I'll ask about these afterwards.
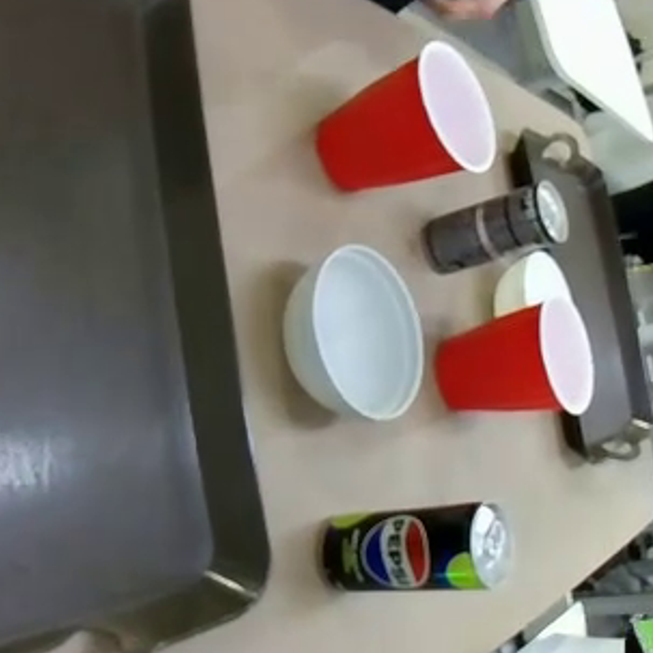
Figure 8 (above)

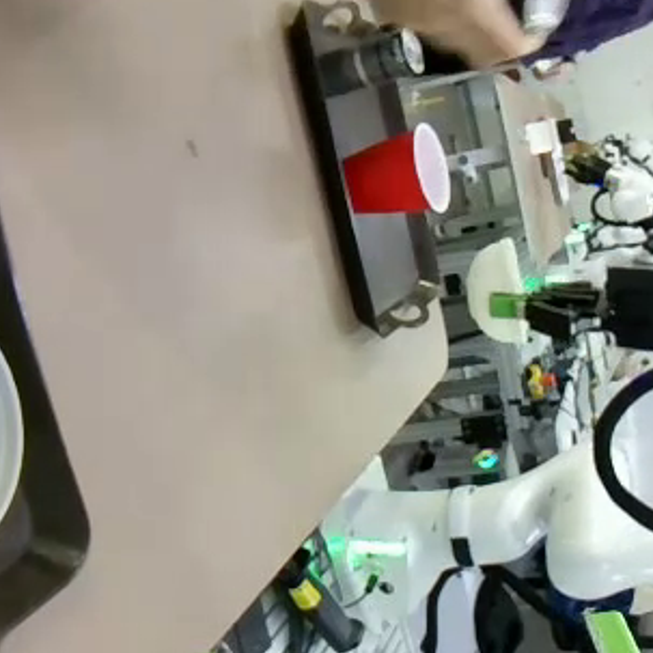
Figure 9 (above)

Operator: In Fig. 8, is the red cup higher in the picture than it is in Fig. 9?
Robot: No.
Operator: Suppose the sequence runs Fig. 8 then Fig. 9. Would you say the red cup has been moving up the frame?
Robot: Yes.
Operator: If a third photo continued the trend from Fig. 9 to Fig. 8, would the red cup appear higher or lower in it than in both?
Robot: Lower.
